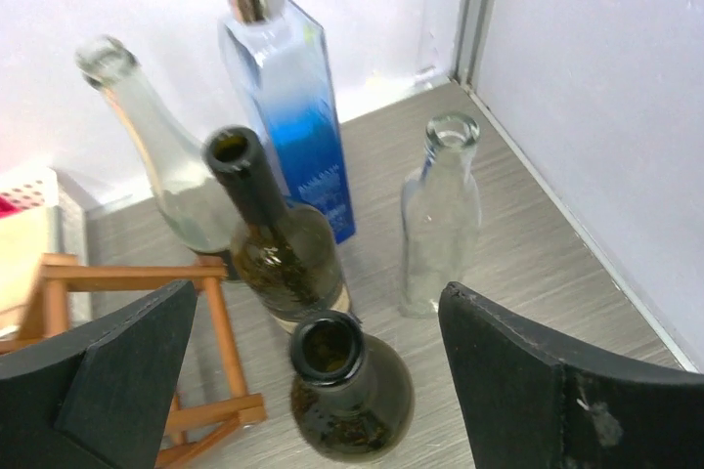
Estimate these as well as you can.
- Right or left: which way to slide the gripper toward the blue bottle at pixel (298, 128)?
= left
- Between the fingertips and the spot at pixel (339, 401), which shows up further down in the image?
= the spot at pixel (339, 401)
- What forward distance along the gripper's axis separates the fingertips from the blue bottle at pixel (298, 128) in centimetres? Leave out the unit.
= 18.8
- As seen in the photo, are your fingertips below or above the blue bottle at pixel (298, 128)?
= below
